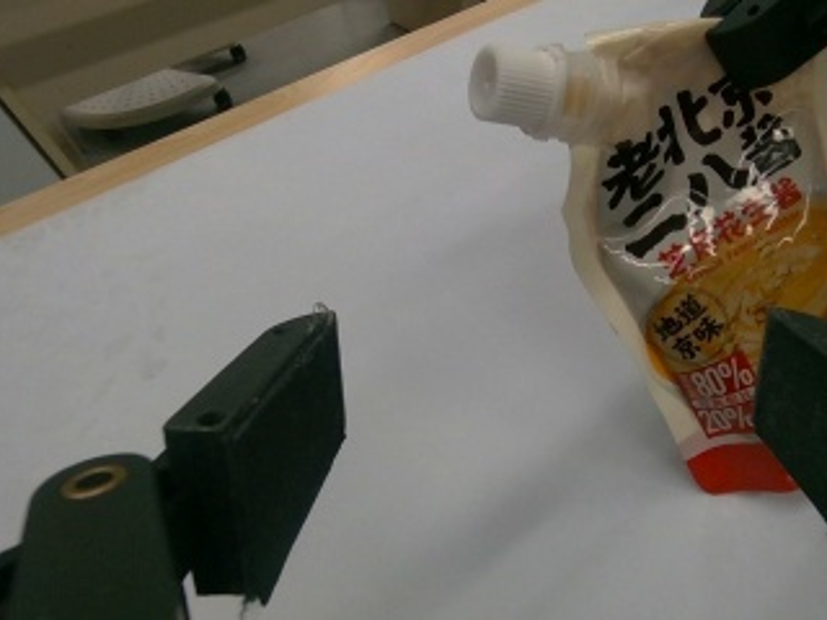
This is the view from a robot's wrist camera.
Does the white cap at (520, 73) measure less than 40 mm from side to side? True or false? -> True.
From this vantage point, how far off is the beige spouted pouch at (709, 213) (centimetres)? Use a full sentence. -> From the lens, the beige spouted pouch at (709, 213) is about 16.2 cm away.
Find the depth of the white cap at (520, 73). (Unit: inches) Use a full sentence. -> The white cap at (520, 73) appears at a camera distance of 4.8 in.
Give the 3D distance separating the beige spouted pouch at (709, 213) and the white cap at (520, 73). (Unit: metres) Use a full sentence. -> Between the beige spouted pouch at (709, 213) and the white cap at (520, 73), the distance is 0.073 m.
